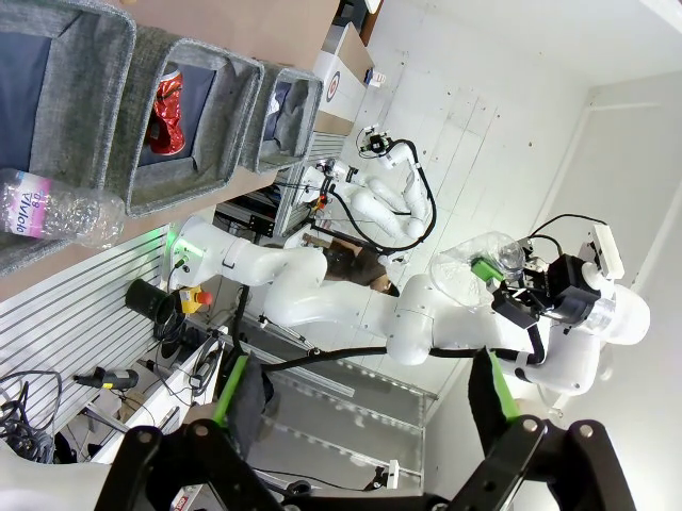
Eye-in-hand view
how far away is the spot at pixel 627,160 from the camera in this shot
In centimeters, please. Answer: The depth is 215.9 cm.
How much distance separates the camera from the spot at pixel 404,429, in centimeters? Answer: Estimated at 376.9 cm.
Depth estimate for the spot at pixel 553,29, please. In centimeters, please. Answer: About 239.9 cm.
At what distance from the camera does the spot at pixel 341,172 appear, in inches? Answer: 94.6 in from the camera.
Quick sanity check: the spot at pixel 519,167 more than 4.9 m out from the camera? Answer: No
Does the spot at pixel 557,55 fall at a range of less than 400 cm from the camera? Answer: Yes
